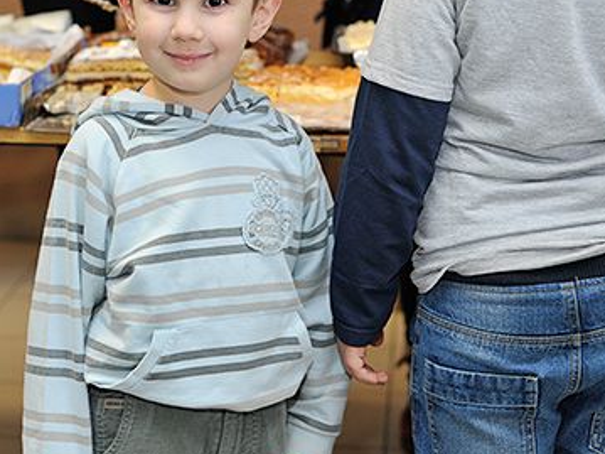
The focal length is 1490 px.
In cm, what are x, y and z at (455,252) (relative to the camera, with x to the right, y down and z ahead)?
(17, 3, 162)

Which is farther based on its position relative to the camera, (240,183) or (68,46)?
(68,46)

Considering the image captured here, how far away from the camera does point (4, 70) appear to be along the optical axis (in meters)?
2.34

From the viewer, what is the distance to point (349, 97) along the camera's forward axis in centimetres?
225

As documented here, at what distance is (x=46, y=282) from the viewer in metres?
1.66

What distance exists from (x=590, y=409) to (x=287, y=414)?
1.19ft

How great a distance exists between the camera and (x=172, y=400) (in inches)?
65.3

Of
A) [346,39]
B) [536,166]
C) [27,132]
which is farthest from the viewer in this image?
[346,39]

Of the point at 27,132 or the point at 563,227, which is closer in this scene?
the point at 563,227

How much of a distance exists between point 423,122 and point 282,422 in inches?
17.1

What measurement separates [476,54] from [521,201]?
0.56 ft

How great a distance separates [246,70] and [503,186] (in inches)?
36.9

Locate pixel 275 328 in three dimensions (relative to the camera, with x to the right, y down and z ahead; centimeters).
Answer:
(-3, 11, 169)

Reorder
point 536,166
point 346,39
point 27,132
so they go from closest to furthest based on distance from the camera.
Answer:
point 536,166 → point 27,132 → point 346,39

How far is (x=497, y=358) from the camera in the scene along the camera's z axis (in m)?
1.63

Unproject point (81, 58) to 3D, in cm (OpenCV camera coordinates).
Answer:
(-36, -27, 239)

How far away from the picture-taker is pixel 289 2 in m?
3.85

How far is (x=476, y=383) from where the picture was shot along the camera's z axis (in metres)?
1.63

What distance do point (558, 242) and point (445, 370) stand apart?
193 millimetres

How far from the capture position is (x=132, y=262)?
64.6 inches

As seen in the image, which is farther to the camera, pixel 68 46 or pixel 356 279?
pixel 68 46

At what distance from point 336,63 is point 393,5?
114 cm

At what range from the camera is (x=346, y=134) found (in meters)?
2.19
